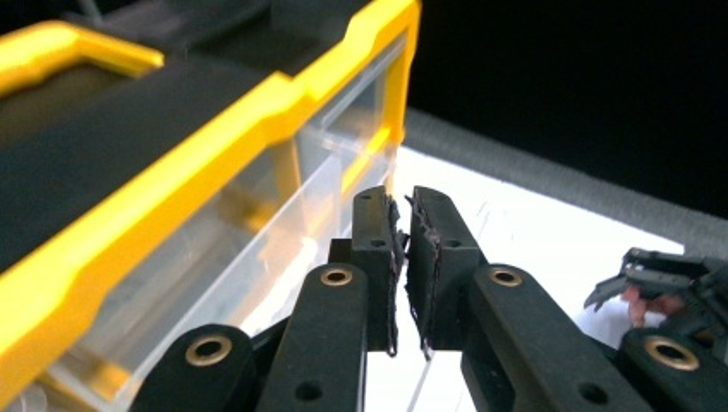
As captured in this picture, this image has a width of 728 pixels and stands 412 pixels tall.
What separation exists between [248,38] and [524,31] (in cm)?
118.7

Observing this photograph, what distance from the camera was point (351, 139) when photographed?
0.259 m

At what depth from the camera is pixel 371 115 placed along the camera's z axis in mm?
272

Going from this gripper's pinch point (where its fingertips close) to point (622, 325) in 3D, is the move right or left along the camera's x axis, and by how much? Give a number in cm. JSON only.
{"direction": "right", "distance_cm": 28.7}

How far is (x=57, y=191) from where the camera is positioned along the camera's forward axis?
0.112 m

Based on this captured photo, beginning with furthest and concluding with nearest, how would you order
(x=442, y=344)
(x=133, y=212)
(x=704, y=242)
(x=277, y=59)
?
(x=704, y=242) → (x=277, y=59) → (x=133, y=212) → (x=442, y=344)

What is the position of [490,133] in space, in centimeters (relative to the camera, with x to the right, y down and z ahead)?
(49.3, -28.8, 145.6)

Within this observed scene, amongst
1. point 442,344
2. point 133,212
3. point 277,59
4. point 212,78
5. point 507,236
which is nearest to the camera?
point 442,344

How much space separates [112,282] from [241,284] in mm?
41

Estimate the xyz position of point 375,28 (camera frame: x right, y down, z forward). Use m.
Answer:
(0.006, -0.096, 0.200)

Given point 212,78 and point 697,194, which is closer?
point 212,78

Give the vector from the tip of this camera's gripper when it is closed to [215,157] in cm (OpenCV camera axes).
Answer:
(-6.0, -2.4, 1.4)

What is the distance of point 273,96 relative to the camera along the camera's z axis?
0.492ft

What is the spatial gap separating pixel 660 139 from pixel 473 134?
24.05 inches

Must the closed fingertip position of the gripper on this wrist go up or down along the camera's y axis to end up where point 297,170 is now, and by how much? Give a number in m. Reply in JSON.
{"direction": "up", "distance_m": 0.026}

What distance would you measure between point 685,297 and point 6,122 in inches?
18.97

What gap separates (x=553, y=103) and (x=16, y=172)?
1.403 meters

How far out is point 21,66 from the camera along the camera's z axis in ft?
0.577

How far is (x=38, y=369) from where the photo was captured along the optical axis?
9.2cm

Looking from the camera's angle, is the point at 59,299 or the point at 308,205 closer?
the point at 59,299

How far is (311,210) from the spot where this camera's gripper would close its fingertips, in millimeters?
60

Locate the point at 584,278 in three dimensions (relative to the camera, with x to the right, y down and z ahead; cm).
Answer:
(27.7, 9.1, 46.5)

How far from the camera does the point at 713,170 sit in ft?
3.831

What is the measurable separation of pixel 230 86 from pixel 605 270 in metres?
0.502

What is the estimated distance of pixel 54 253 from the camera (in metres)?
0.096

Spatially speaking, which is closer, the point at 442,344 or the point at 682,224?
the point at 442,344

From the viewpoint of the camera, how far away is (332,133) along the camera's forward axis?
224mm
